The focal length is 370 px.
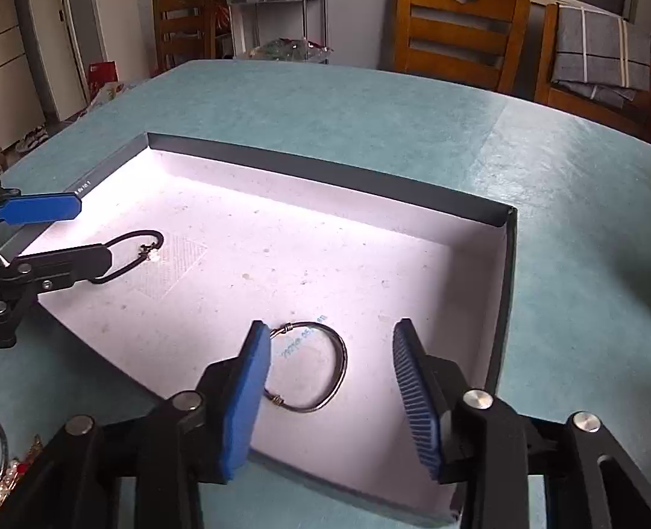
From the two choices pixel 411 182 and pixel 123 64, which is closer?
pixel 411 182

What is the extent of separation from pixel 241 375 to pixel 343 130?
312 mm

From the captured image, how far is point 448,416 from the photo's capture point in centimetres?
7.0

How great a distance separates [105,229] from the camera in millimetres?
253

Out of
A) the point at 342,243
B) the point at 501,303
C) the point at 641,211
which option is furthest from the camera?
the point at 641,211

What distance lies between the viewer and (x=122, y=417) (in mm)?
154

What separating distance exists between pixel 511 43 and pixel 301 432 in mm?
1125

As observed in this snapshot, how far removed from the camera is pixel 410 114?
37.7 cm

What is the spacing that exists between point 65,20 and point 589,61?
3618 millimetres

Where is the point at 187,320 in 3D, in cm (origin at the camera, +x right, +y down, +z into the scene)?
(-7.6, 3.2, 19.4)

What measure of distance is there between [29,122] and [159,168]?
348.6cm

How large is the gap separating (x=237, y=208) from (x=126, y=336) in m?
0.123

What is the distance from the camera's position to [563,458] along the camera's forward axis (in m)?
0.058

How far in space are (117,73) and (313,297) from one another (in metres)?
2.487

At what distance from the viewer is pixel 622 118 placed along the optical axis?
0.719m

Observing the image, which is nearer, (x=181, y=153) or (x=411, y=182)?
(x=411, y=182)

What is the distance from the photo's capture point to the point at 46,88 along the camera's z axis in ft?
7.467

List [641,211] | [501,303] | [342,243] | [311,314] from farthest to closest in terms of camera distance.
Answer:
[641,211] > [342,243] > [311,314] > [501,303]

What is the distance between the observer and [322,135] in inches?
13.58

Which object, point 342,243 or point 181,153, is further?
point 181,153

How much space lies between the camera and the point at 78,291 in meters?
0.208

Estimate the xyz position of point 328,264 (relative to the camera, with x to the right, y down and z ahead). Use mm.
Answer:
(2, 0, 222)

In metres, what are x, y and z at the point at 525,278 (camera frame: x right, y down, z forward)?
(0.126, 0.010, 0.211)
